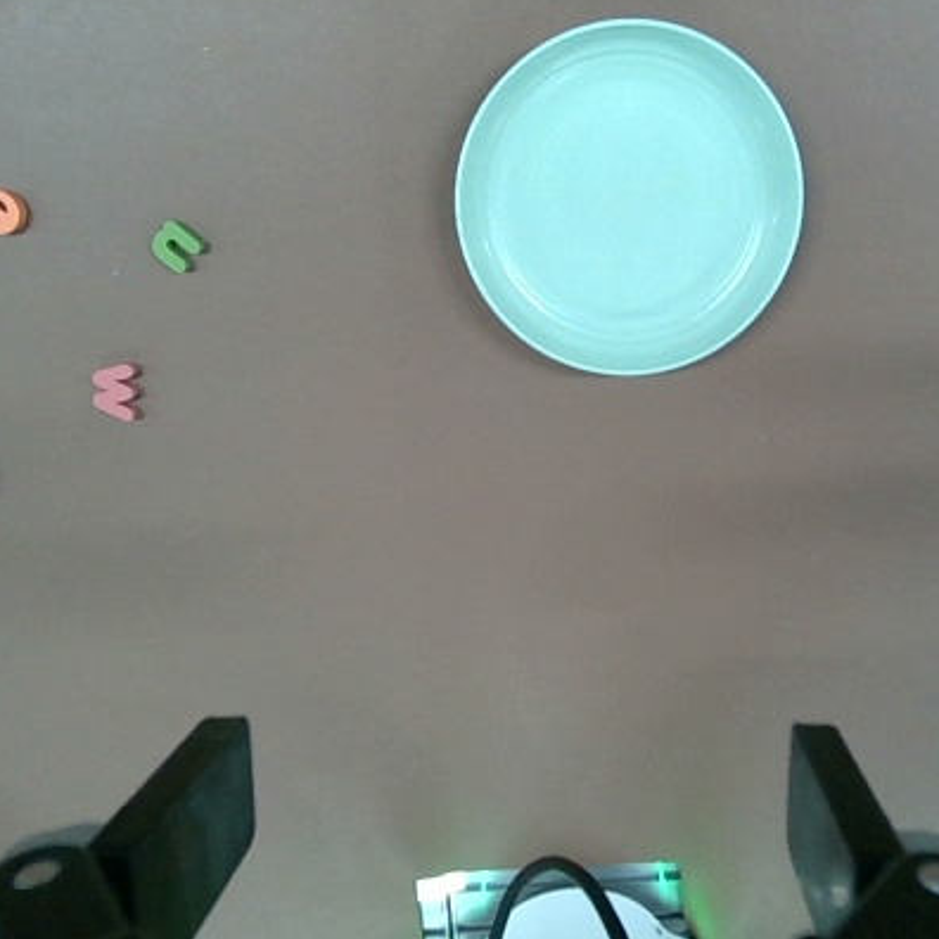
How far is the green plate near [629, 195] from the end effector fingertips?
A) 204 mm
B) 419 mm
B
